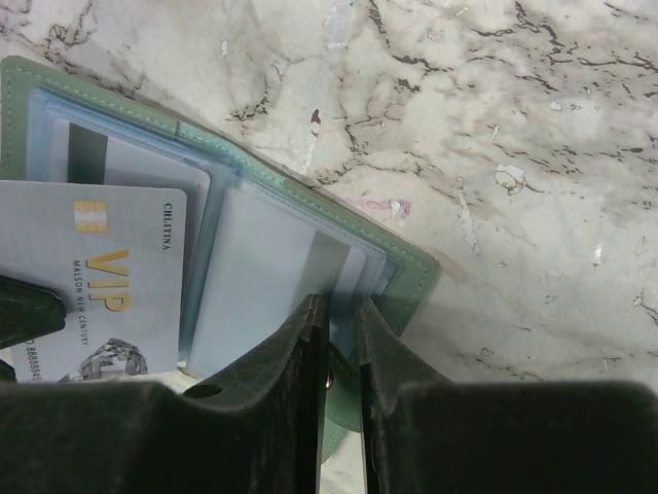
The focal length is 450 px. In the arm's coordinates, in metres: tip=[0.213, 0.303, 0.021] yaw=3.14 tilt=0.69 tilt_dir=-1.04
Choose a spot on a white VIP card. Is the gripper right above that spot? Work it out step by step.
White VIP card: pixel (85, 241)
Going straight down, the gripper lands at: (344, 303)
Gap right in the picture ≈ -0.071 m
Gap up in the picture ≈ 0.025 m
Picture right, in the arm's axes = (cos(yaw), sin(yaw)) = (cos(3.14), sin(3.14)) = (-1.000, 0.002)
Picture up, in the arm's axes = (-sin(yaw), cos(yaw)) = (-0.002, -1.000)
Move = gap right × picture right + gap up × picture up = -0.071 × (-1.000, 0.002) + 0.025 × (-0.002, -1.000) = (0.071, -0.025) m
Goal = tip + move = (0.213, 0.303) + (0.071, -0.025) = (0.284, 0.278) m
Length of the move = √(0.071² + (-0.025)²) = 0.075 m
Lined up (within 0.02 m)? 0.075 ≥ 0.02, so no
